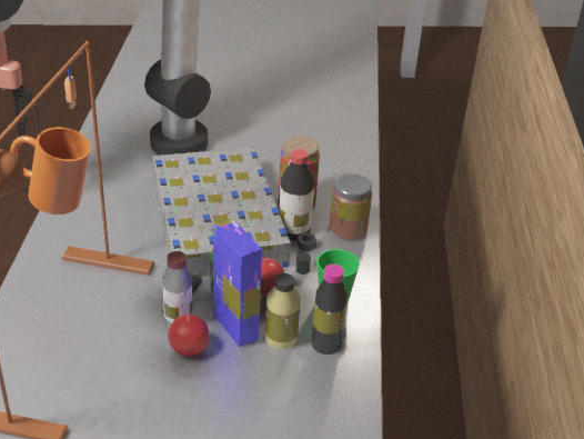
(1) The spot at pixel (251, 140) and the bottle seen at (282, 312): which of them is farther from the lens?
Solution: spot at pixel (251, 140)
(2) What's the camera's distance to the jar seen at (350, 206)? [feet]
Solution: 5.2
(3) Is it the spot at pixel (321, 59) or the ball seen at (0, 172) that's farther from the camera?
Solution: spot at pixel (321, 59)
